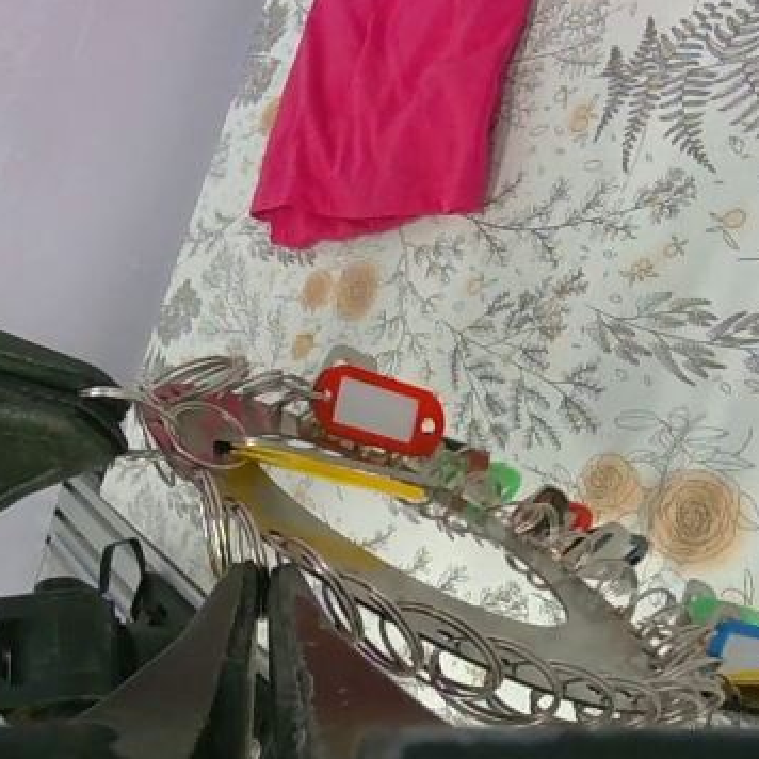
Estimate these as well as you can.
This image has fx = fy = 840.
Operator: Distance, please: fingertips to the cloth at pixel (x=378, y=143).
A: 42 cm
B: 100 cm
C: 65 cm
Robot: A
